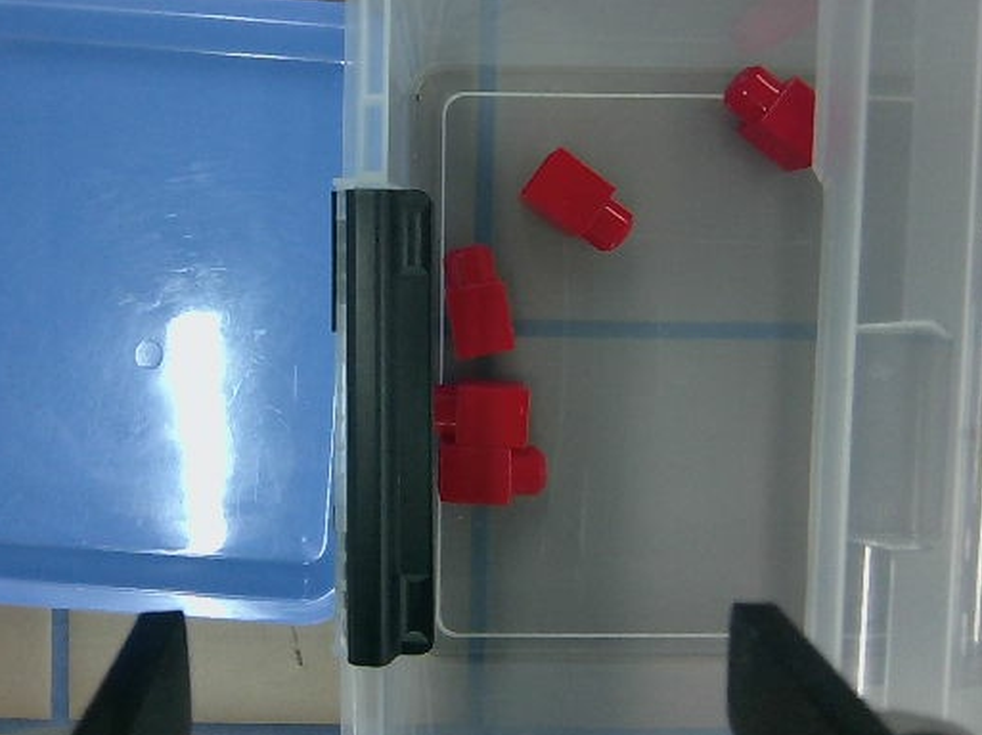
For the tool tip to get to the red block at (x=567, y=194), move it 8.1 cm to the right, 8.2 cm up and 31.5 cm forward.
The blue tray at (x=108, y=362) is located 38.0 cm from the end effector's fingertips.
